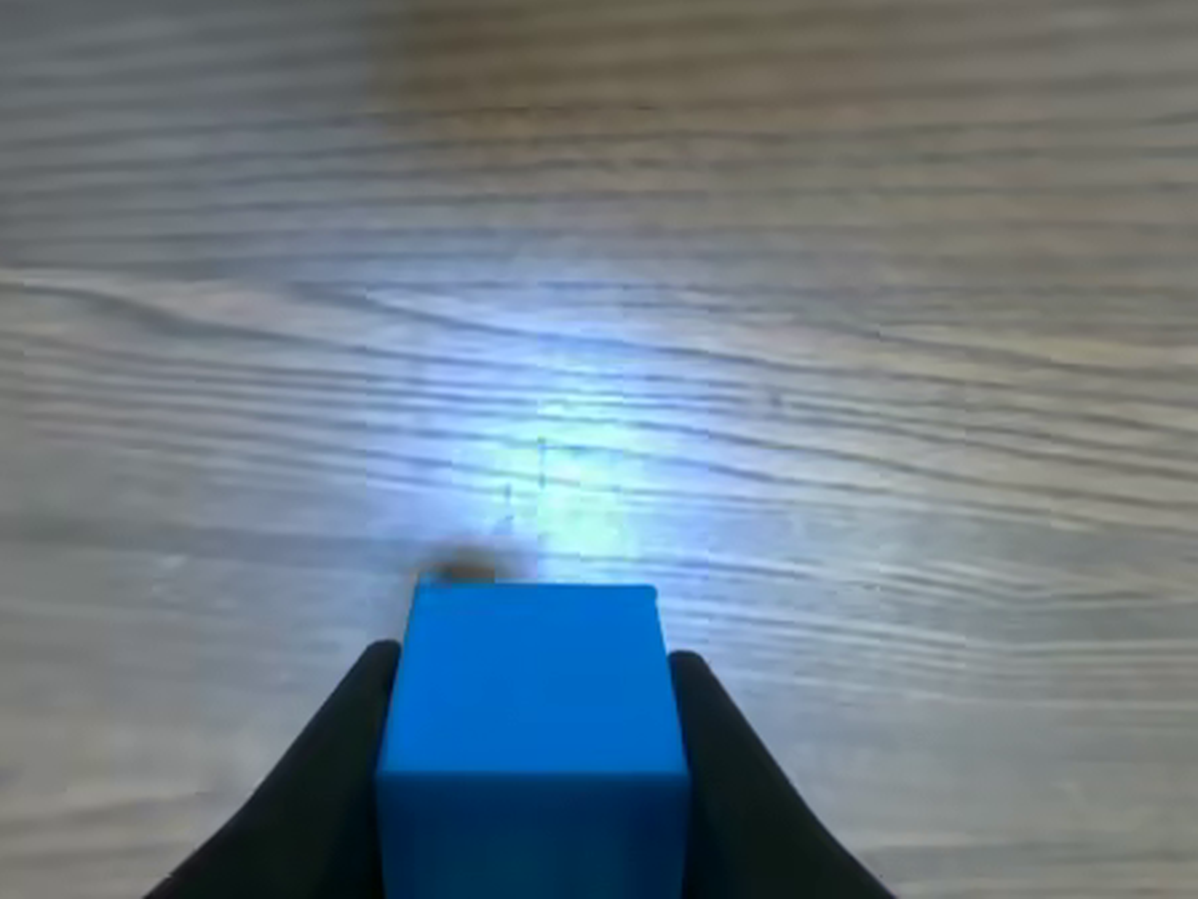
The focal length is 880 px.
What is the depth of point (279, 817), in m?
0.06
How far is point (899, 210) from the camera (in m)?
0.23
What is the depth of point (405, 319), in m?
0.24
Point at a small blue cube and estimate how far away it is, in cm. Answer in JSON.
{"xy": [533, 787], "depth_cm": 6.9}
